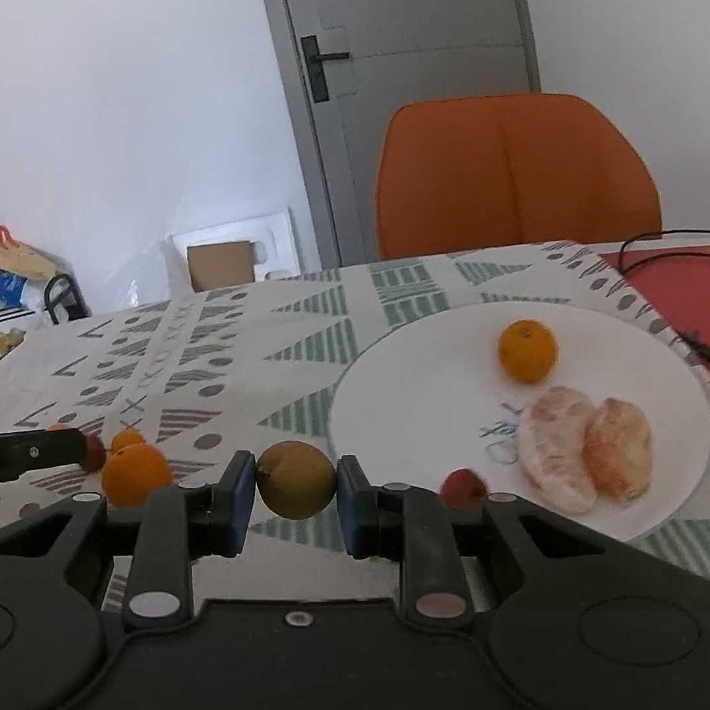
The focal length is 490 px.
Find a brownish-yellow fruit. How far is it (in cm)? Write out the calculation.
Position in the image: (293, 471)
Opposite edges: (295, 441), (295, 520)
Apparent size = 520 − 441 = 79 px
True size ≈ 2.1 cm
Distance from the camera = focal length × true size ÷ apparent size = 490 × 2.1 ÷ 79 = 13.0 cm
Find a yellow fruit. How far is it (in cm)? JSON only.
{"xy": [526, 350], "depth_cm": 26.9}
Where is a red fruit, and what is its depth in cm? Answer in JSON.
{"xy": [465, 489], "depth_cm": 20.0}
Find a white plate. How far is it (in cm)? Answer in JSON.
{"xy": [428, 404], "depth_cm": 27.9}
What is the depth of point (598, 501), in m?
0.19
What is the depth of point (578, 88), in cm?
111.2
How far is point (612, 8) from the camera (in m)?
0.78
